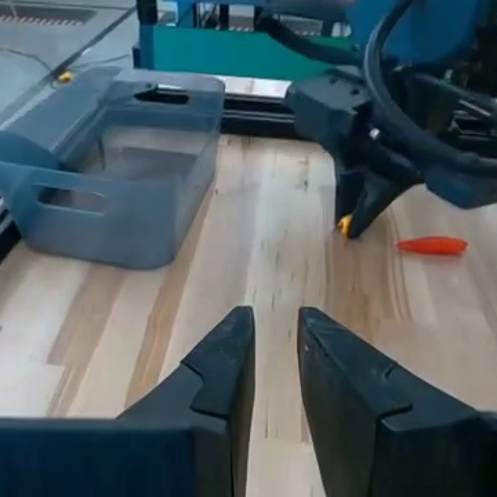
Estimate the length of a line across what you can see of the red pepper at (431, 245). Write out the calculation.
True size ≈ 5.3 cm
Edge pixels: (398, 245), (465, 245)
Size in the image = 465 − 398 = 67 px
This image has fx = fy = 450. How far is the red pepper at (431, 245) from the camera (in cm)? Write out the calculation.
Distance = focal length × true size / size in the image = 450 × 5.3 / 67 = 35.6 cm
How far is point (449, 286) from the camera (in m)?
0.33
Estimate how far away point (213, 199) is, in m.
0.41
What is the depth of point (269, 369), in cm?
27.3
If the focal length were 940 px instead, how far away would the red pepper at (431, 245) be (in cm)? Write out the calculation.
Distance = focal length × true size / size in the image = 940 × 5.3 / 67 = 74.4 cm
